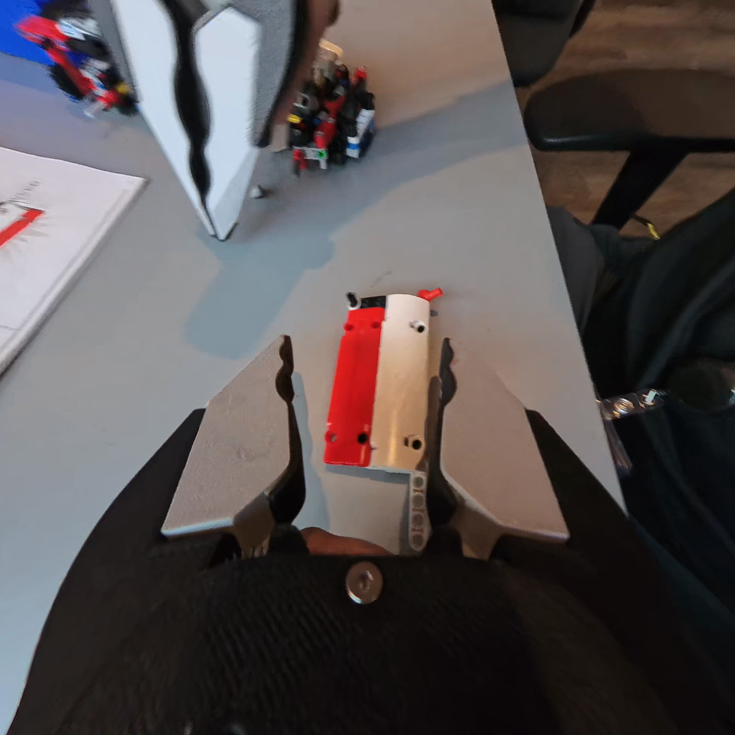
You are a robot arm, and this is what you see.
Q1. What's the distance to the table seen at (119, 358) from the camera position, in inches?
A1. 7.1

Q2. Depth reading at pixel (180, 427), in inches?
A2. 3.3

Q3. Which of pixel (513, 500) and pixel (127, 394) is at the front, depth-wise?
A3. pixel (513, 500)

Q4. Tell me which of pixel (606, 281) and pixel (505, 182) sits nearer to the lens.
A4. pixel (505, 182)

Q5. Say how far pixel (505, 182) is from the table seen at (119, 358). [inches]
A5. 11.5

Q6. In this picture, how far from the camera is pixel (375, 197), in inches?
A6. 9.0

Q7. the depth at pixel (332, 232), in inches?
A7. 8.5

